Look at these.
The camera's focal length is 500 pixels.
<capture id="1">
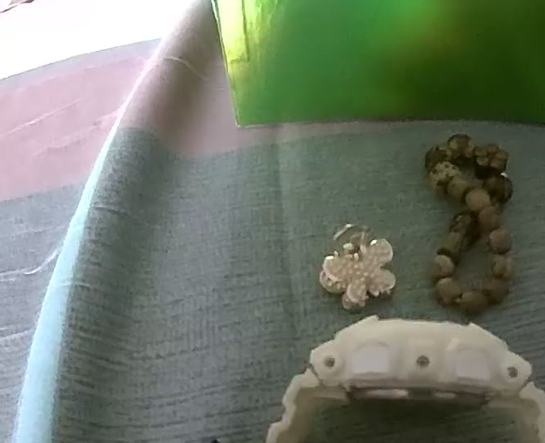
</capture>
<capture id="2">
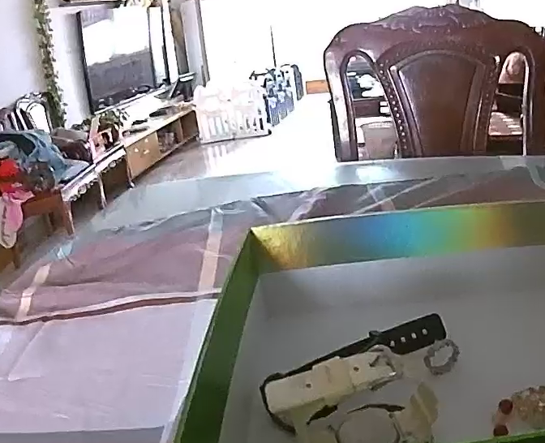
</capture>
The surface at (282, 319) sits 35 cm from the camera.
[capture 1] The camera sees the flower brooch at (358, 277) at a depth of 14 cm.
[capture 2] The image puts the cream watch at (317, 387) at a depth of 20 cm.
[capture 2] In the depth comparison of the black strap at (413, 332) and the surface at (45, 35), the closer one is the black strap at (413, 332).
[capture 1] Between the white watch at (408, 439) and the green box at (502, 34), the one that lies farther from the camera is the green box.
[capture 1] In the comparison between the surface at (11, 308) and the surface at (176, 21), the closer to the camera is the surface at (11, 308).
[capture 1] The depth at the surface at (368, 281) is 14 cm.
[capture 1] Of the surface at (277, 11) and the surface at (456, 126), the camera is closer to the surface at (277, 11).
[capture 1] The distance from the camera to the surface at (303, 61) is 18 cm.
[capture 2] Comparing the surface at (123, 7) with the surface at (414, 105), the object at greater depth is the surface at (123, 7).
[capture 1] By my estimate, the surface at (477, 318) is 14 cm from the camera.
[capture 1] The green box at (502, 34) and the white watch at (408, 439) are 15 cm apart.
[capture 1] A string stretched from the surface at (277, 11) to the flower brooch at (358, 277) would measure 10 cm.
